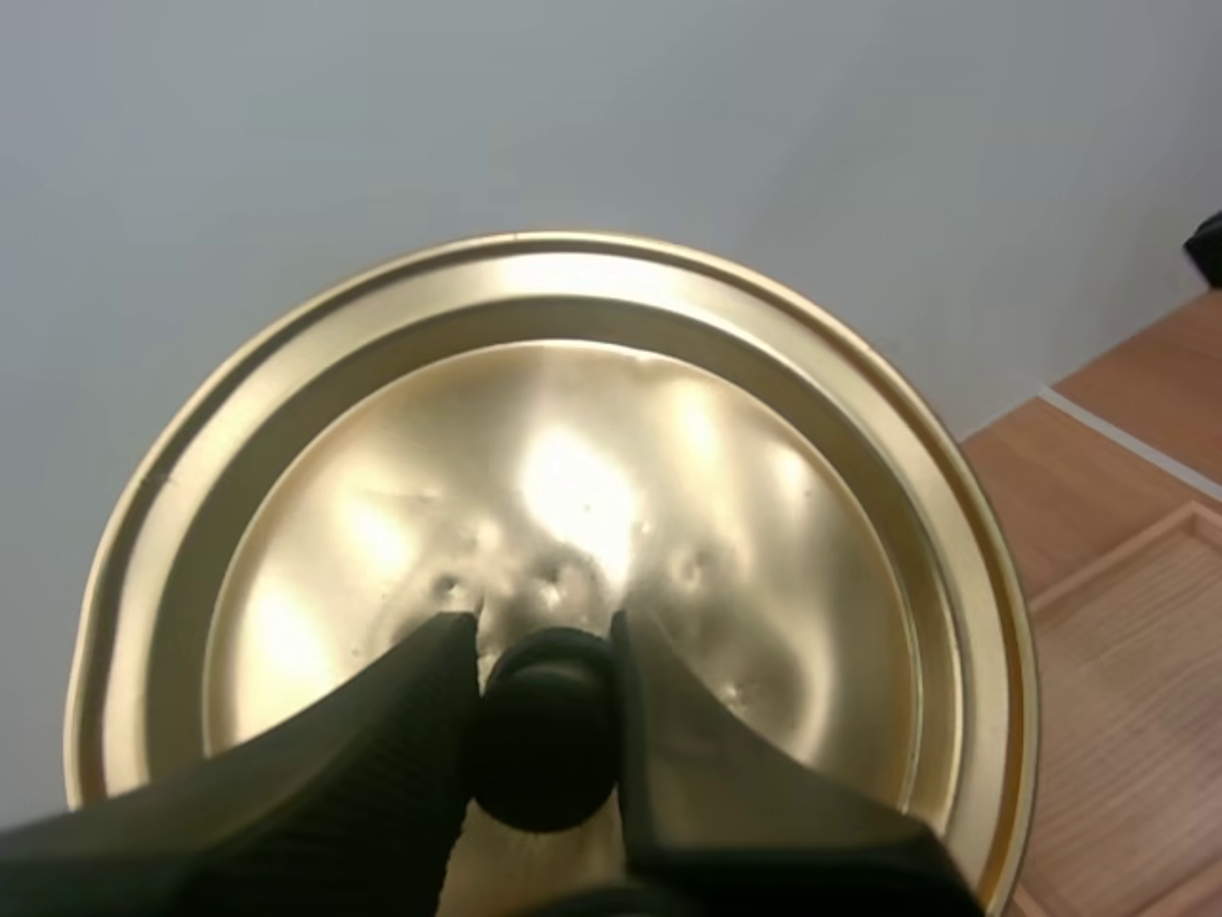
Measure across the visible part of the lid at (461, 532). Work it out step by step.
True span ~ 16.8 cm
Opposite edges: (125, 494), (1020, 597)
Apparent span = sqrt((1020 - 125)**2 + (597 - 494)**2) = 901 px
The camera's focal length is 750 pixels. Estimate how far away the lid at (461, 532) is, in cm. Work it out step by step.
Depth = focal length * true span / apparent span = 750 * 16.8 / 901 = 14.0 cm
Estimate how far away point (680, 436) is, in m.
0.150
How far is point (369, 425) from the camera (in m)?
0.150
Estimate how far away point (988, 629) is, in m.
0.136
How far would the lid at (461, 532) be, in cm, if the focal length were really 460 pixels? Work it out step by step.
Depth = focal length * true span / apparent span = 460 * 16.8 / 901 = 8.6 cm
